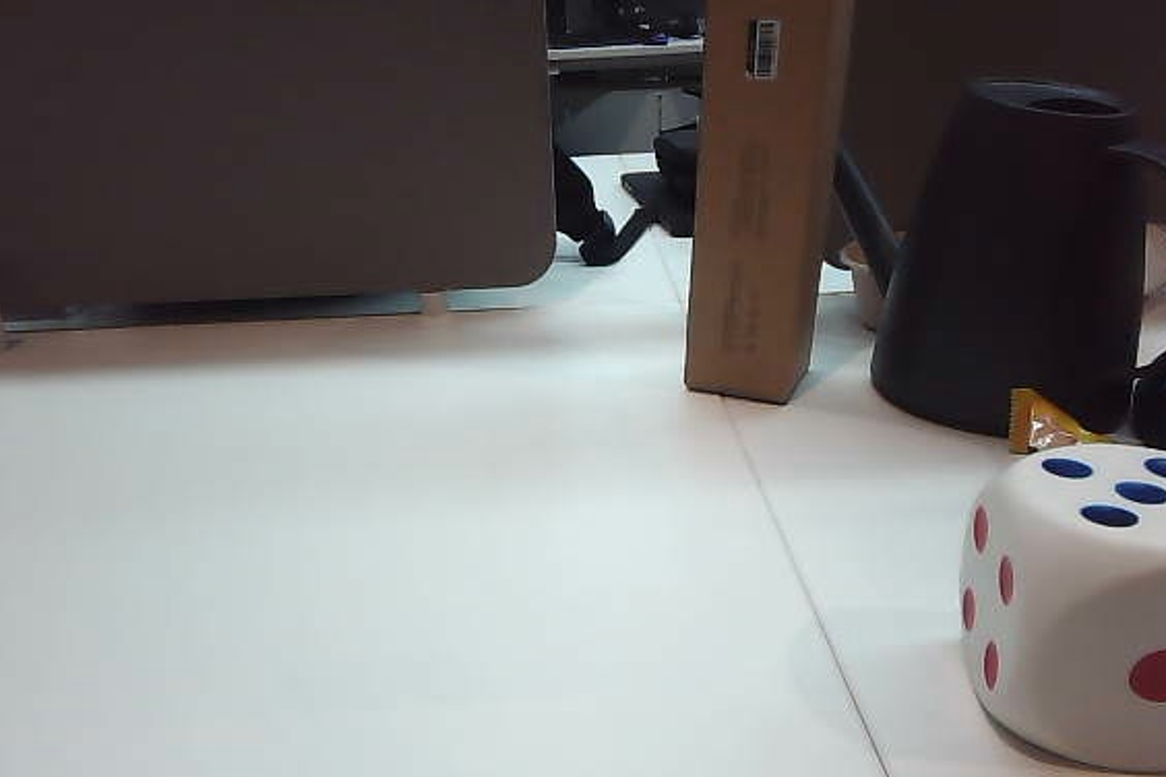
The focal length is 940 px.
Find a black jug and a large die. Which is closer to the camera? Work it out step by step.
Black jug: at (1007, 249), depth: about 51.0 cm
Large die: at (1111, 600), depth: about 27.9 cm
Compare the depths: 27.9 < 51.0
Closer: large die
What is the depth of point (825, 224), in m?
0.574
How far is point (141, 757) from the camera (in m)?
0.328
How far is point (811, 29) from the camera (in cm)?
49.5
